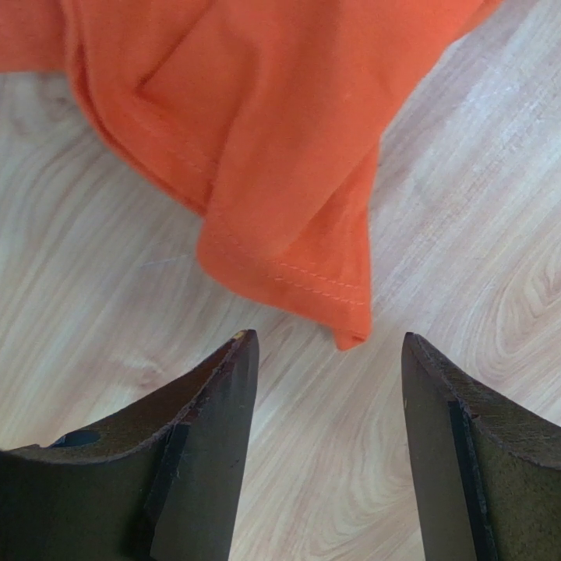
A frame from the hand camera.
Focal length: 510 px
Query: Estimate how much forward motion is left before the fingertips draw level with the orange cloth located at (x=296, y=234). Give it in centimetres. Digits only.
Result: 4.4
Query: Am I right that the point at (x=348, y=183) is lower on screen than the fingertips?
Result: no
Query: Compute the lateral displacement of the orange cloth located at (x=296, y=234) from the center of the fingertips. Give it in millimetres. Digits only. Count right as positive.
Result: -12
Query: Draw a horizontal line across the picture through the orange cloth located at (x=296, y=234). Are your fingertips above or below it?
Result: below
